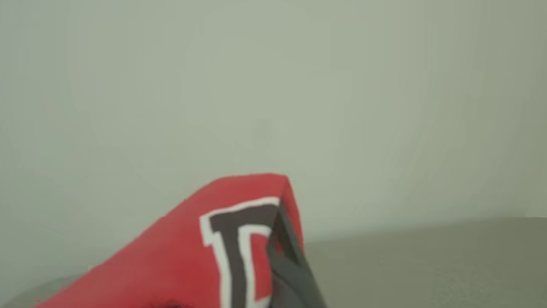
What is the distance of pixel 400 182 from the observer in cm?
59.6

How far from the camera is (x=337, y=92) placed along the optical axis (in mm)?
468

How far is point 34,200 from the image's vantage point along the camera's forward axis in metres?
0.366

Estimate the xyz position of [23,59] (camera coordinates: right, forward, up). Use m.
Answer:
(-0.213, 0.307, 0.082)

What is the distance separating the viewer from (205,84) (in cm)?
39.1

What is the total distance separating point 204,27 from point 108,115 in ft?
0.413

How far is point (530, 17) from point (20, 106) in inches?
25.02

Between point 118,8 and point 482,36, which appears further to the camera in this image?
point 482,36

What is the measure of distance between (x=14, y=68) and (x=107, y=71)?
3.05 inches

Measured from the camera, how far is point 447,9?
1.581 feet

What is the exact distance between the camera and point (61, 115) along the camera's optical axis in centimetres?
34.1

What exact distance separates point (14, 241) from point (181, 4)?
0.306m

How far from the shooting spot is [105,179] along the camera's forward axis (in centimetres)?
38.9

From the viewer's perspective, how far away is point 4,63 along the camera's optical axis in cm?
30.2

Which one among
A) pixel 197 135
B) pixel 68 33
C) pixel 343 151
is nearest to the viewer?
pixel 68 33

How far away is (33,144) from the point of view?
0.340 metres

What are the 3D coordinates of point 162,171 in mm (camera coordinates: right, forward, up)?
(-124, 416, -19)

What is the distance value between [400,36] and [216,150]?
0.253m

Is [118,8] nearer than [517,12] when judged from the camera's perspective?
Yes

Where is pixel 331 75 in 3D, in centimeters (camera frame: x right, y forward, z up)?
(6.7, 45.5, 9.0)

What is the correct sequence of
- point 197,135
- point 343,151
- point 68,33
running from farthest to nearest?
point 343,151 → point 197,135 → point 68,33

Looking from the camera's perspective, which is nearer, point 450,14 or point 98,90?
point 98,90

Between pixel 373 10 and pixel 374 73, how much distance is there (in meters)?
0.073
